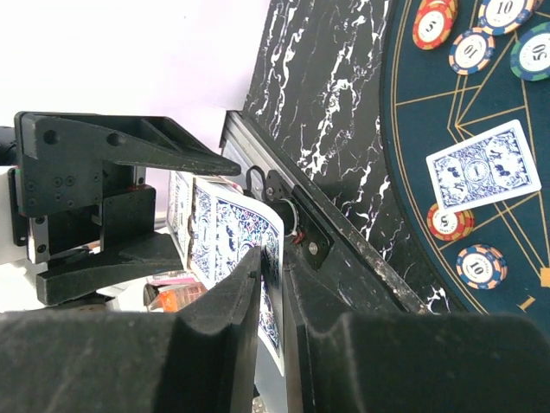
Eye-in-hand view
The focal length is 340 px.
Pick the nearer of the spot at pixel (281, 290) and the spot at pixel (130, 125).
Weighing the spot at pixel (281, 290) against the spot at pixel (130, 125) for camera distance, the nearer is the spot at pixel (281, 290).

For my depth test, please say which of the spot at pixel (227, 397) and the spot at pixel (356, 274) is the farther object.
Between the spot at pixel (227, 397) and the spot at pixel (356, 274), the more distant from the lens is the spot at pixel (356, 274).

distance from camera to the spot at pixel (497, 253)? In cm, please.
The camera is separated from the spot at pixel (497, 253) by 30.7cm.

